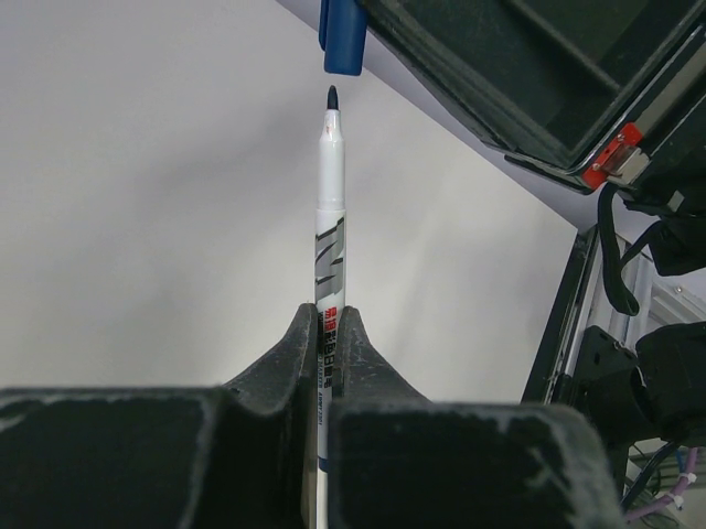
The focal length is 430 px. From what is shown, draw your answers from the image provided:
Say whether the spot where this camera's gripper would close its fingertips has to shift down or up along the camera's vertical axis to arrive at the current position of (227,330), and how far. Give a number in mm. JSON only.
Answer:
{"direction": "down", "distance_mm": 31}

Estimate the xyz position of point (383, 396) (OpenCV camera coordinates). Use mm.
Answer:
(6, 23, 77)

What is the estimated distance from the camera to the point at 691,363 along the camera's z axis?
32.4 cm

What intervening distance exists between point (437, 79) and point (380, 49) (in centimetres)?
54.3

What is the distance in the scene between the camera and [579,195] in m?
0.602

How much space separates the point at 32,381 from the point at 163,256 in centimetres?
12.5

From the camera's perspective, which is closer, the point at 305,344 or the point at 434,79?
the point at 305,344

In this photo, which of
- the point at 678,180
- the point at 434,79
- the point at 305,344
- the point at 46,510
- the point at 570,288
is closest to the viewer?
the point at 46,510

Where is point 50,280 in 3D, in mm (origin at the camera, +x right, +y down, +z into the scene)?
(-220, 10, 312)

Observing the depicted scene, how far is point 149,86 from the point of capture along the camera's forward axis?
44.0 centimetres

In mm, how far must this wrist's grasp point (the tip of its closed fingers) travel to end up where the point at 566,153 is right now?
83

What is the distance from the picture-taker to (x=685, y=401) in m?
0.317

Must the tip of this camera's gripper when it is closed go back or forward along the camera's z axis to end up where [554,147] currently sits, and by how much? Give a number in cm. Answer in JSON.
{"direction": "back", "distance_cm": 2.6}

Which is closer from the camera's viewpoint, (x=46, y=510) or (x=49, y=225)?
(x=46, y=510)

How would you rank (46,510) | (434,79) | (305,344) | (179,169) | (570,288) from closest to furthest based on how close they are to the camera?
(46,510) < (305,344) < (434,79) < (179,169) < (570,288)

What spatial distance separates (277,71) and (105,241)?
0.308 meters

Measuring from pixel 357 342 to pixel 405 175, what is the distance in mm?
431

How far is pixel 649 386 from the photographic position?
34.9 cm

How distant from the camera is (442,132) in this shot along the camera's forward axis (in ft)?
1.937

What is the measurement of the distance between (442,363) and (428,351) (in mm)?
17

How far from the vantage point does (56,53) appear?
418 millimetres

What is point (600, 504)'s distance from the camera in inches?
1.15

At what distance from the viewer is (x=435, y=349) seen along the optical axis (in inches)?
15.92

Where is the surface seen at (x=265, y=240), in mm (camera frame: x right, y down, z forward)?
(-79, -24, 397)

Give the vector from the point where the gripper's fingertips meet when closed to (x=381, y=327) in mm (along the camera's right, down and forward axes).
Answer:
(26, 36, 245)

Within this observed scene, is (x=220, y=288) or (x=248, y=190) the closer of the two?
(x=220, y=288)

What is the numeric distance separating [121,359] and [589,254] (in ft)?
1.822
